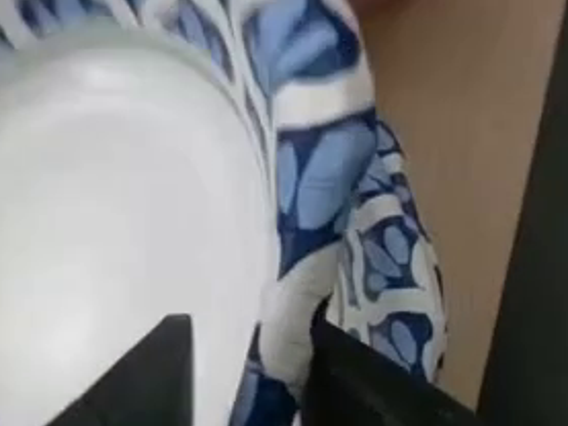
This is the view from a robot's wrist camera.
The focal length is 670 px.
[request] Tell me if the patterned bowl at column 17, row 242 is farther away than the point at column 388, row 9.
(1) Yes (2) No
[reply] (2)
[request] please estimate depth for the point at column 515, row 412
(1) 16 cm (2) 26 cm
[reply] (2)
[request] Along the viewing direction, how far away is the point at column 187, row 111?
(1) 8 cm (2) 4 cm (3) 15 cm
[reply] (3)
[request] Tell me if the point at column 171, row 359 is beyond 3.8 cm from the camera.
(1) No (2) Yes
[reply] (2)
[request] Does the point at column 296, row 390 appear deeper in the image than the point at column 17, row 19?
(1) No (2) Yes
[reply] (1)
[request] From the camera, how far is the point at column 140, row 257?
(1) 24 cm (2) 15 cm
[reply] (2)
